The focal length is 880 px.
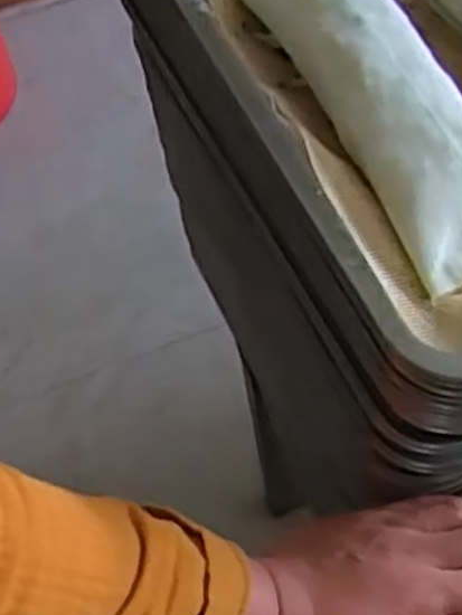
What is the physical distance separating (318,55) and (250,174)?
0.231 feet

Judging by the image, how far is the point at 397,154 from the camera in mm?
436

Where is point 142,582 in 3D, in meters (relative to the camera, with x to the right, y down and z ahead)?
(-0.039, 0.121, 0.384)

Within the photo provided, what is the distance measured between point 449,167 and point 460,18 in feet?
0.375

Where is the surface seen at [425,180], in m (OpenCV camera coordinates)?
(0.096, -0.062, 0.439)

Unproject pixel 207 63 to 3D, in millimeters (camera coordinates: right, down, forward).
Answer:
(-11, -127, 490)

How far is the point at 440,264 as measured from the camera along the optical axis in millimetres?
426

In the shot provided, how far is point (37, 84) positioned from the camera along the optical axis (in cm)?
183.1

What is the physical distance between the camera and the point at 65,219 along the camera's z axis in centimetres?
164.7

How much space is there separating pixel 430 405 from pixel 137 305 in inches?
49.44

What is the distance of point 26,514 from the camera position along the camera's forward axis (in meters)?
0.350

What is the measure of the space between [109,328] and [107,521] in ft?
4.124

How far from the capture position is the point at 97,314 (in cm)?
163.4

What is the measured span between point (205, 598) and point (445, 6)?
1.149ft

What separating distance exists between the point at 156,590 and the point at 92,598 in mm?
33

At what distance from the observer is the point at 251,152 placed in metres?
0.478

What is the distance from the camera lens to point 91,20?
1.863 metres

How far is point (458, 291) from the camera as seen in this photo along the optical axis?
1.385 ft
